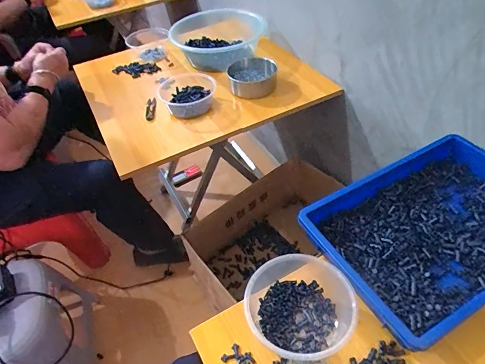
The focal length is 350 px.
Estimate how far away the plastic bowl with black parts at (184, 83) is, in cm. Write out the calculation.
Edges: (157, 89), (215, 89)
Actual size ~ 15.7 cm
Size in pixels = 215 - 157 = 58 px
Depth = focal length * actual size / size in pixels = 350 * 15.7 / 58 = 94.7 cm
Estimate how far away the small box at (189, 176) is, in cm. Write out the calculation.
Edges: (172, 183), (200, 169)
Actual size ~ 12.8 cm
Size in pixels = sqrt((200 - 172)**2 + (183 - 169)**2) = 31 px
Depth = focal length * actual size / size in pixels = 350 * 12.8 / 31 = 144.5 cm
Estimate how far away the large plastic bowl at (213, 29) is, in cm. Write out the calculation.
Edges: (168, 34), (265, 34)
Actual size ~ 31.2 cm
Size in pixels = 265 - 168 = 97 px
Depth = focal length * actual size / size in pixels = 350 * 31.2 / 97 = 112.6 cm
